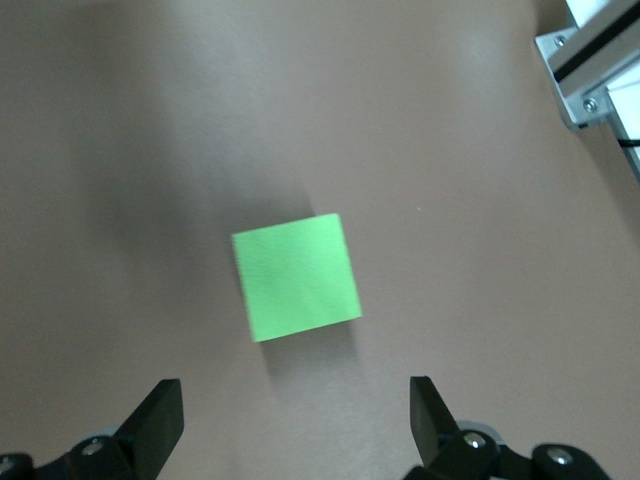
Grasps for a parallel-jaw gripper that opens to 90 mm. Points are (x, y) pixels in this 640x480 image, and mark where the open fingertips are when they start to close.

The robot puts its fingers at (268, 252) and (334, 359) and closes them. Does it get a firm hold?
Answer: No

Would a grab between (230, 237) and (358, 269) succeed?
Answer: Yes

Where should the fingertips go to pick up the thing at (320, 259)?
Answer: [[229, 293], [358, 264]]

